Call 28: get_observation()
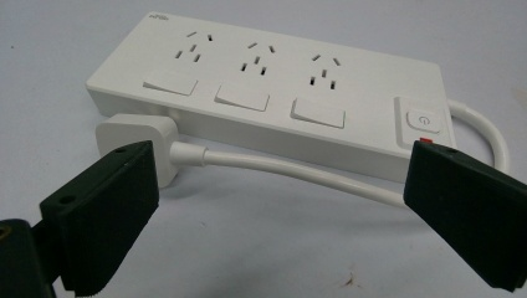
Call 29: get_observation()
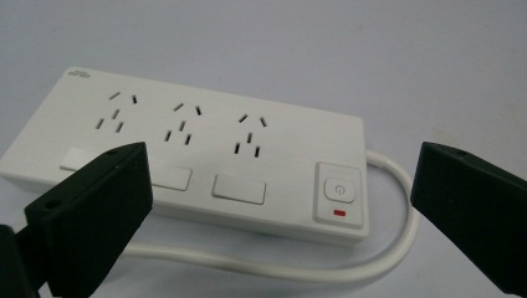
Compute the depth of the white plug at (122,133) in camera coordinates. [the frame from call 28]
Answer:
0.129 metres
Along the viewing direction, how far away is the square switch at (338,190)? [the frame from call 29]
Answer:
0.159 metres
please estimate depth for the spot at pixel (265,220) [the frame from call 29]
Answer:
0.150 metres
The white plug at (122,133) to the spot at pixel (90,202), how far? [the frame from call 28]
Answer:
0.075 metres
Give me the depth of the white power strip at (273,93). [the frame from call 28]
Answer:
0.160 metres
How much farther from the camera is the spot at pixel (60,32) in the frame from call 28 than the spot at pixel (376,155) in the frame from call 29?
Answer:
0.034 metres
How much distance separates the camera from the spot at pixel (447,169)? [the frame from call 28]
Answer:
0.080 metres
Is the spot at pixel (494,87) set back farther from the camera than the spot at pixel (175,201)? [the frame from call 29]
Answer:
yes
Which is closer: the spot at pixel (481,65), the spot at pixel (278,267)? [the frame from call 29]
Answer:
the spot at pixel (278,267)
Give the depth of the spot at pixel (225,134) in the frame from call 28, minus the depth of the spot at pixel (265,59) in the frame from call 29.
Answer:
-0.088 metres
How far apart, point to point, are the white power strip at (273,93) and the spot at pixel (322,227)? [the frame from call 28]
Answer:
0.080 metres
